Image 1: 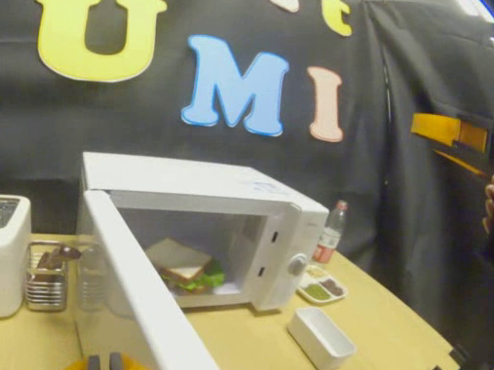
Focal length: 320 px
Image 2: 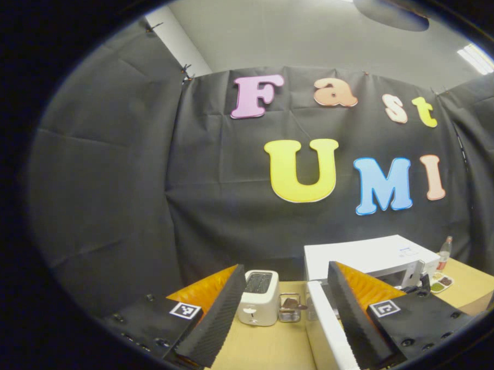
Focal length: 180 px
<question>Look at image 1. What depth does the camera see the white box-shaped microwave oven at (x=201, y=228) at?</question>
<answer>672 mm.</answer>
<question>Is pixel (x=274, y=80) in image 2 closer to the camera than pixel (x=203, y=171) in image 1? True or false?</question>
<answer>False.</answer>
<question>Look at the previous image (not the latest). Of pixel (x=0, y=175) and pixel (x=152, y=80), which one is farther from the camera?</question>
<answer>Pixel (x=152, y=80).</answer>
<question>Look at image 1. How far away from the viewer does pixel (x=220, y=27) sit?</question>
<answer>854 mm.</answer>
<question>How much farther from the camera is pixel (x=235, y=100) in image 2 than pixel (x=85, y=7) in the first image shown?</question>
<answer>260 mm.</answer>
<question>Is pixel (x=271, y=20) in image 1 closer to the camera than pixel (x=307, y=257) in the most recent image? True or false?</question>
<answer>False.</answer>
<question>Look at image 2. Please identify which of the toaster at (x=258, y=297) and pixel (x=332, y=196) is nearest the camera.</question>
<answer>The toaster at (x=258, y=297).</answer>
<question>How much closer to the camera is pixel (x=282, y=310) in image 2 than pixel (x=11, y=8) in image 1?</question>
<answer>76 mm.</answer>
